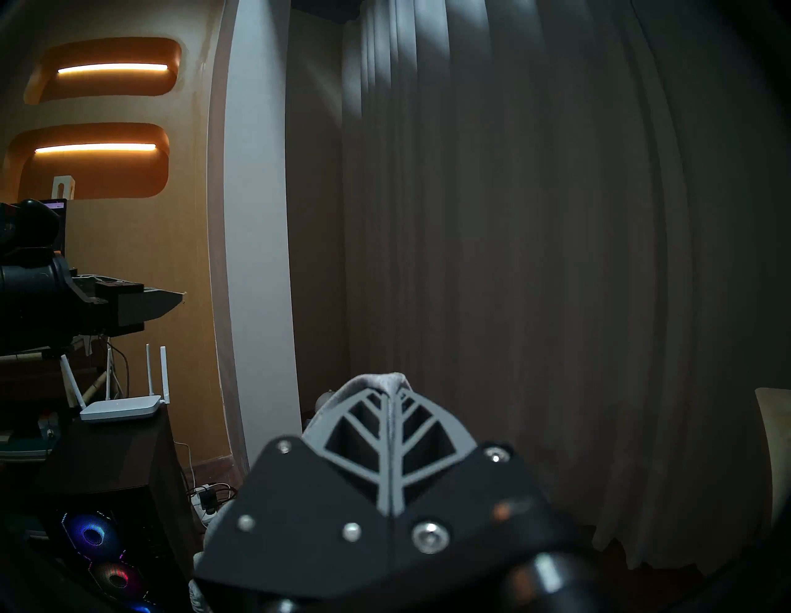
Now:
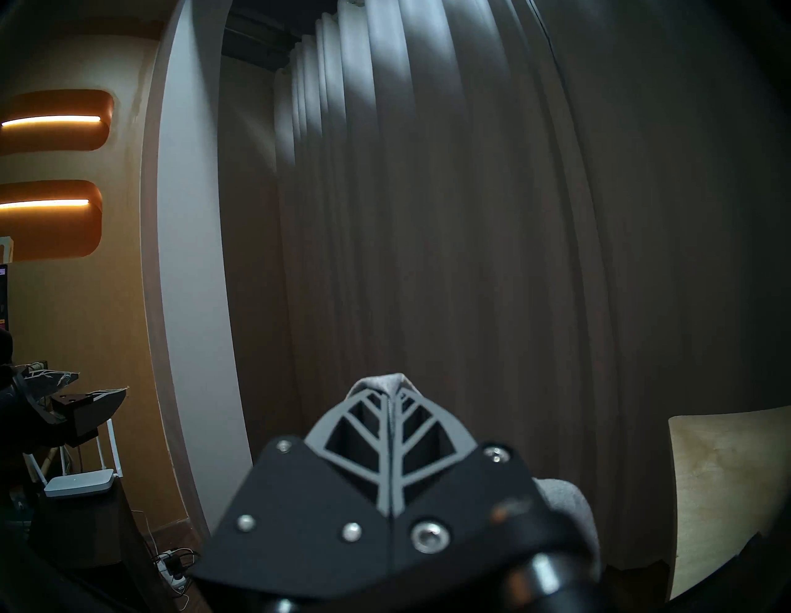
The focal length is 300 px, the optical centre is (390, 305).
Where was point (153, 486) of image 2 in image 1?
[201, 420]
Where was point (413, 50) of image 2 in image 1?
[491, 2]
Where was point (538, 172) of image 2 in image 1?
[625, 125]
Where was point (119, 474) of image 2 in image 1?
[166, 400]
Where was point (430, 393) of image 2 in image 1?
[483, 357]
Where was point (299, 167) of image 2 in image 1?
[365, 119]
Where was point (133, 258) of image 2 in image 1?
[199, 200]
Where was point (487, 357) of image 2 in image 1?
[550, 325]
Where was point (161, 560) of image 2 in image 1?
[196, 494]
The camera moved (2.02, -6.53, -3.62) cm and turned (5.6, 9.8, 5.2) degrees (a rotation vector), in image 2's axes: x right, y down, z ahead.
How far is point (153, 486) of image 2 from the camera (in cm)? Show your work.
Same point in image 1: (201, 420)
Lens distortion: too large to triangulate
Estimated depth ≈ 121.1 cm
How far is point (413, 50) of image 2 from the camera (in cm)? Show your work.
Same point in image 1: (491, 2)
Lens distortion: too large to triangulate
Estimated depth ≈ 119.4 cm
